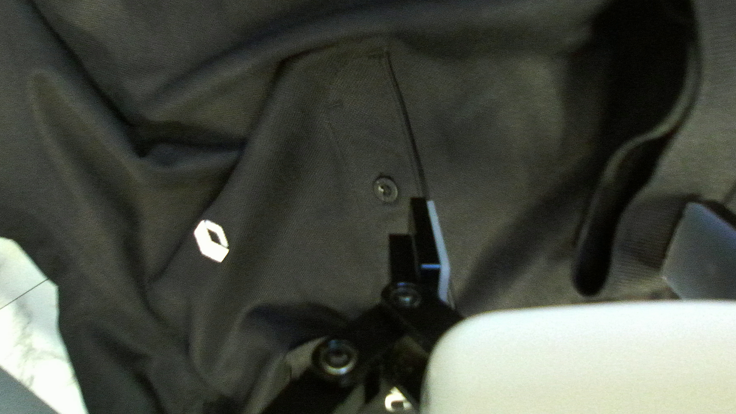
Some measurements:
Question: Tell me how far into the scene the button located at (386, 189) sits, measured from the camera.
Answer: Maybe 19.0 centimetres.

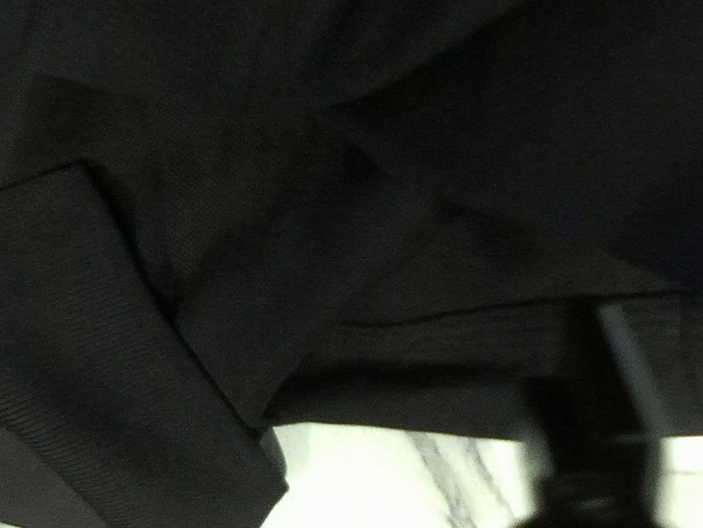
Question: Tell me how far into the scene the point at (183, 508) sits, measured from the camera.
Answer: Maybe 25.1 centimetres.

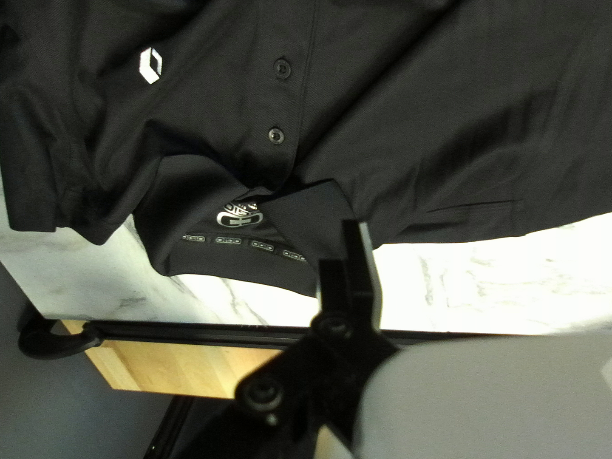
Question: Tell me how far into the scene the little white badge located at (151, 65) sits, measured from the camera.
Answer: Maybe 29.5 centimetres.

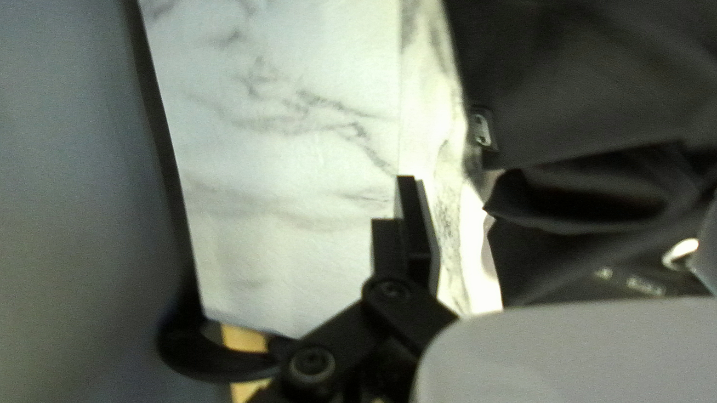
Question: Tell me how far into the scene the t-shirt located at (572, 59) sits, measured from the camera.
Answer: Maybe 22.5 centimetres.

